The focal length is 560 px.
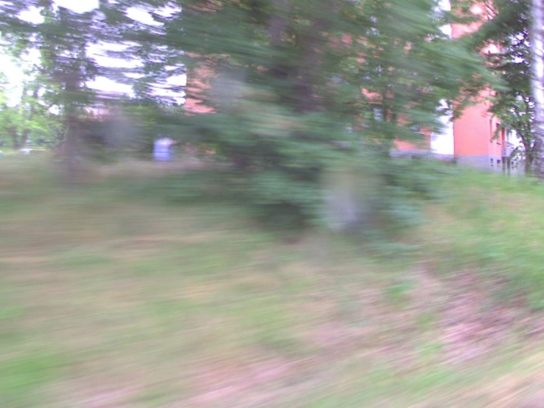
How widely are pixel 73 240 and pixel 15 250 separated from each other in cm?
52

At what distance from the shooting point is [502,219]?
356 inches

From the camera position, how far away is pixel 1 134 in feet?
139

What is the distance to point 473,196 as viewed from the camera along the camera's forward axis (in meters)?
9.78

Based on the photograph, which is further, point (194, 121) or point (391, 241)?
point (391, 241)

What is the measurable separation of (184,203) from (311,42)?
248 cm

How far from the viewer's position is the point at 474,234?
7669 mm

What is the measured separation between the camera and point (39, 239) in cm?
510

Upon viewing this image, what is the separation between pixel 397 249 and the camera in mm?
6545

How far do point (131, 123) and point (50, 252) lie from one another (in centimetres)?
181

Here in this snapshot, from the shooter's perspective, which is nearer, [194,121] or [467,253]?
[194,121]

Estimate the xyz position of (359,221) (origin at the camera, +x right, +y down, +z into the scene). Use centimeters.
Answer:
(115, 21, 745)

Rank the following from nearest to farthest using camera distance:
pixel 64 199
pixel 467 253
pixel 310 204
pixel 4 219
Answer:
pixel 4 219 < pixel 64 199 < pixel 310 204 < pixel 467 253

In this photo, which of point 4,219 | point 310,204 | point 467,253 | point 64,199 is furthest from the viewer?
point 467,253

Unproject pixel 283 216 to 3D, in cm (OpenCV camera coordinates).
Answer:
(14, 14, 664)

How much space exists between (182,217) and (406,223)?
8.45 feet

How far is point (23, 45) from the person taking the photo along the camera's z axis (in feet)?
142

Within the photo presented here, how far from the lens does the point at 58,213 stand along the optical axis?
5.47 meters

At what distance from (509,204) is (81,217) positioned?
746cm

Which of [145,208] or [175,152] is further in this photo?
[175,152]

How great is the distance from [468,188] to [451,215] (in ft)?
5.58

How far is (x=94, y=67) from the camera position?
17.4ft

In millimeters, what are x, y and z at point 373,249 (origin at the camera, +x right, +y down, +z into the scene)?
(1202, 516, 6760)
